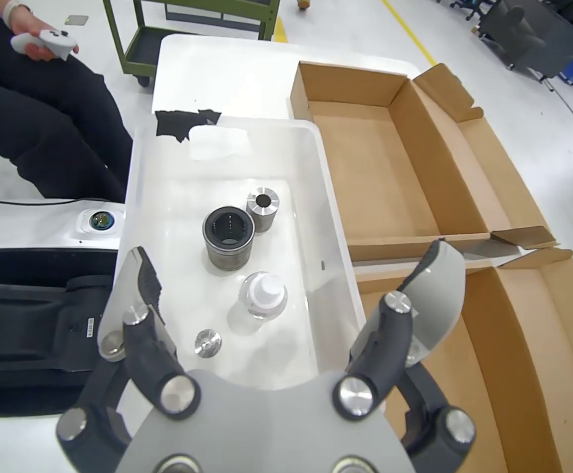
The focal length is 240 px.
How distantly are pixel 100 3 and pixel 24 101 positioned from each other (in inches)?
69.42

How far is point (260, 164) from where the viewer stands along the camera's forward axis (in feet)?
1.054

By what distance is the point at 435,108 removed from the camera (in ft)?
1.443

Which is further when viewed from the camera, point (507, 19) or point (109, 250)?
point (507, 19)

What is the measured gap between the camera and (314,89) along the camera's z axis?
1.362 ft

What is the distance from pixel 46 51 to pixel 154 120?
1.577 ft

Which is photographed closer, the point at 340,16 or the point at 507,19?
the point at 340,16

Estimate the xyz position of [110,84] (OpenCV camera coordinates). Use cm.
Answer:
(-89.6, -77.5, 111.0)

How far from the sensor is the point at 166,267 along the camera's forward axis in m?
0.275

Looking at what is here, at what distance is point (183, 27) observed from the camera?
144.3cm

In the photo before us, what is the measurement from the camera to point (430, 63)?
1.922 meters

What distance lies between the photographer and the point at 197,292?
272 mm

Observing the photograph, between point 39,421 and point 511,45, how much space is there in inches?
161.67

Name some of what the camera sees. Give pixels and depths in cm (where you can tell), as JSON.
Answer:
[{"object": "dark-bored bearing", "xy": [229, 237]}, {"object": "clear bin", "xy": [336, 237]}, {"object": "smaller grey cylinder", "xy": [263, 208], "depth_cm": 27.3}, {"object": "small silver disc", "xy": [207, 342], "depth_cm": 21.3}]

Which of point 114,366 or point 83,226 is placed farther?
point 83,226

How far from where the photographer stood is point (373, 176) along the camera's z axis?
389 mm

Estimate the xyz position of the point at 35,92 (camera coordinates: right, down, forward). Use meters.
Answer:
(-0.550, -0.315, 0.450)

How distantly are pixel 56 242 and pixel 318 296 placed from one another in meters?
0.546
